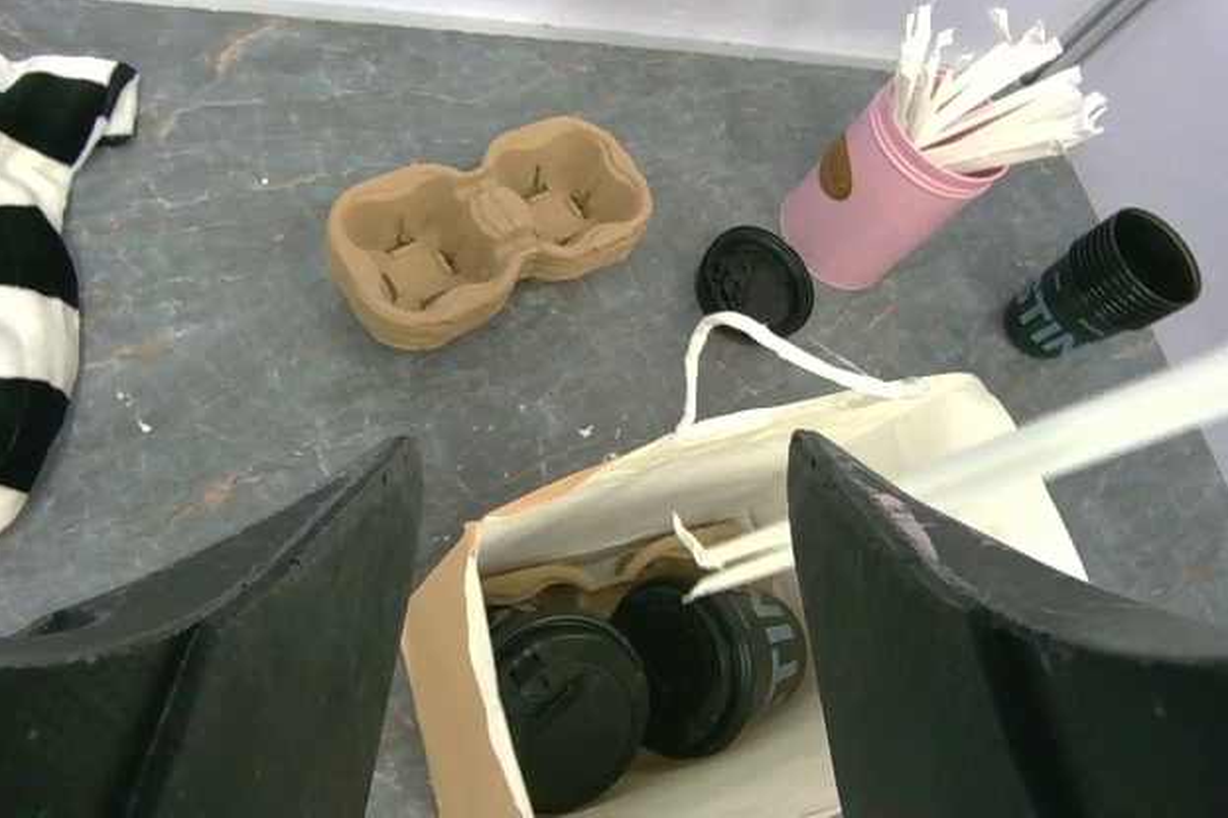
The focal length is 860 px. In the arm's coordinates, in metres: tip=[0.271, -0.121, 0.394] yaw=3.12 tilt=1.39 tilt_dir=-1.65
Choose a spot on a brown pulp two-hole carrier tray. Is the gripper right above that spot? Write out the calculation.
Brown pulp two-hole carrier tray: at (440, 231)
Going straight down, the gripper lands at: (464, 606)
Error right in the image: about -0.002 m
Error up in the image: about 0.279 m
Image right, in the arm's axes = (cos(yaw), sin(yaw)) = (cos(3.12), sin(3.12)) = (-1.000, 0.022)
Image up, in the arm's axes = (-sin(yaw), cos(yaw)) = (-0.022, -1.000)
Move = error right * image right + error up * image up = -0.002 * (-1.000, 0.022) + 0.279 * (-0.022, -1.000) = (-0.004, -0.279) m
New position = tip + move = (0.271, -0.121) + (-0.004, -0.279) = (0.267, -0.400) m
Length of the move = sqrt((-0.004)^2 + (-0.279)^2) = 0.279 m
Lined up (within 0.02 m)? 0.279 >= 0.02, so no
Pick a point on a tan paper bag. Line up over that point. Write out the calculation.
Tan paper bag: at (897, 434)
Going straight down, the gripper lands at: (464, 606)
Error right in the image: about 0.179 m
Error up in the image: about 0.084 m
Image right, in the arm's axes = (cos(yaw), sin(yaw)) = (cos(3.12), sin(3.12)) = (-1.000, 0.022)
Image up, in the arm's axes = (-sin(yaw), cos(yaw)) = (-0.022, -1.000)
Move = error right * image right + error up * image up = 0.179 * (-1.000, 0.022) + 0.084 * (-0.022, -1.000) = (-0.181, -0.080) m
New position = tip + move = (0.271, -0.121) + (-0.181, -0.080) = (0.090, -0.201) m
Length of the move = sqrt((-0.181)^2 + (-0.080)^2) = 0.198 m
Lined up before moving (within 0.02 m)? 0.198 >= 0.02, so no
